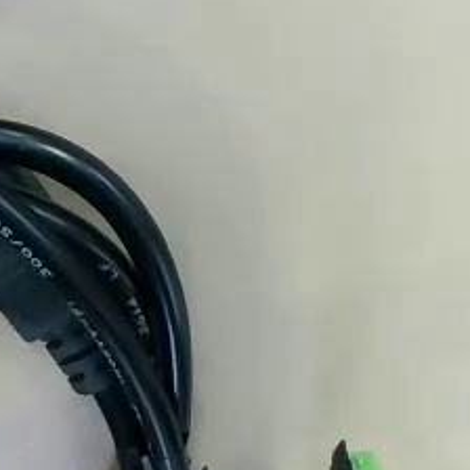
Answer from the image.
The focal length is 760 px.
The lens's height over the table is 138 millimeters.
